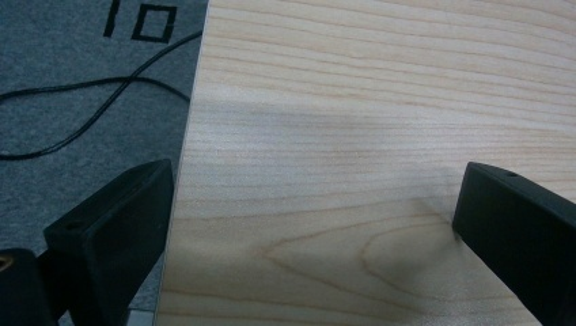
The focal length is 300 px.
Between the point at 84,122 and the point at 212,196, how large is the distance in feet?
2.927

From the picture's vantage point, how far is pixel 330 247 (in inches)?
3.47

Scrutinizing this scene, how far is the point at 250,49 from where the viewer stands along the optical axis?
0.368 feet

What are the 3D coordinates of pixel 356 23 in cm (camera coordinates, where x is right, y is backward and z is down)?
(2.9, -12.5, -5.9)

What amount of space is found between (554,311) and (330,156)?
2.56 inches

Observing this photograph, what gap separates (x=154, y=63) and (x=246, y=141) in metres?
0.938

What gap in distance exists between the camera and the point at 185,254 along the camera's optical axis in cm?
8.2

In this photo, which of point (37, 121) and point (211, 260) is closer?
point (211, 260)

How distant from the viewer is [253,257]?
8.4 cm

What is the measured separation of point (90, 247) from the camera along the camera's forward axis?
57mm

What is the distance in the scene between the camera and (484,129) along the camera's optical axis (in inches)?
4.43

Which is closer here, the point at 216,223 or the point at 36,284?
the point at 36,284

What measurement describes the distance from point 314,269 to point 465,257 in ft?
0.161

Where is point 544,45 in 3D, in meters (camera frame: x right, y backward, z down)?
(0.119, -0.137, -0.055)

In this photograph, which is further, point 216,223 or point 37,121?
point 37,121

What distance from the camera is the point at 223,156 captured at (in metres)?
0.094

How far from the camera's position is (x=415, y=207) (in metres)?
0.097
